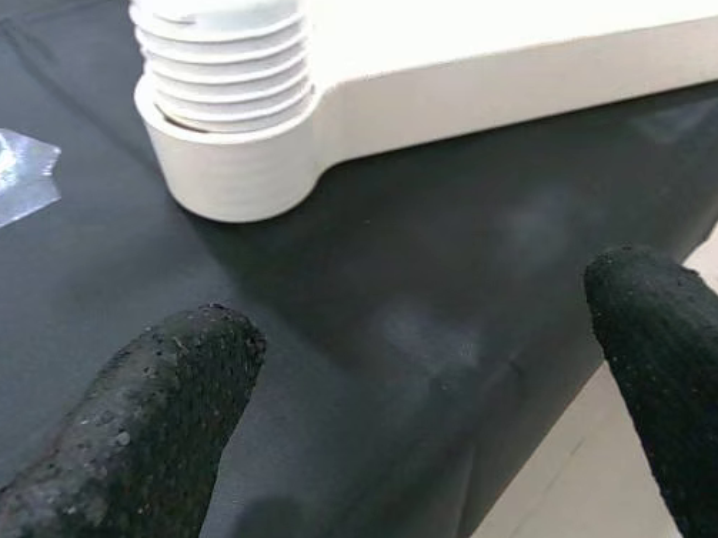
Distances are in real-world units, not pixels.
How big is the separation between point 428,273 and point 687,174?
0.148 meters

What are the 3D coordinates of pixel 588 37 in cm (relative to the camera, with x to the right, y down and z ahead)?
(9.7, -9.8, 24.2)

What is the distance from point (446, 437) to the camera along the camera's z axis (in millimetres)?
194

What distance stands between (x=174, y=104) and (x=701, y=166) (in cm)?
24.5

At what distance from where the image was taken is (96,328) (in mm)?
202

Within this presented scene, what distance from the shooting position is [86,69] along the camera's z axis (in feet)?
0.955

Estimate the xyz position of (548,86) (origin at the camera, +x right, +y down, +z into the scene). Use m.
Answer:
(0.085, -0.082, 0.259)

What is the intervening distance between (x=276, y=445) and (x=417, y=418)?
0.046m

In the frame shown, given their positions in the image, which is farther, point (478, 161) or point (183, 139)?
point (478, 161)

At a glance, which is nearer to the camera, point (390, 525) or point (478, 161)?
point (390, 525)

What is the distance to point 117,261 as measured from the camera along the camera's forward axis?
0.220 m

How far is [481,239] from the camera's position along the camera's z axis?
0.237m

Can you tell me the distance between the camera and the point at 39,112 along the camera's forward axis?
10.60 inches

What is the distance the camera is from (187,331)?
3.35 inches

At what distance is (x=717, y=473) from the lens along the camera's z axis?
2.64 inches

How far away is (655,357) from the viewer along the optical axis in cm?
7.9

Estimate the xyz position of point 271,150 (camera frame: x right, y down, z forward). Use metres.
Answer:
(-0.030, -0.041, 0.205)

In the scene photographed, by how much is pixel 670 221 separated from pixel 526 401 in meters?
0.119

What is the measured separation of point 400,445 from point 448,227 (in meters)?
0.093

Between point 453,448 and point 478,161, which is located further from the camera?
point 478,161

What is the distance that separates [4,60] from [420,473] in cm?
27.7
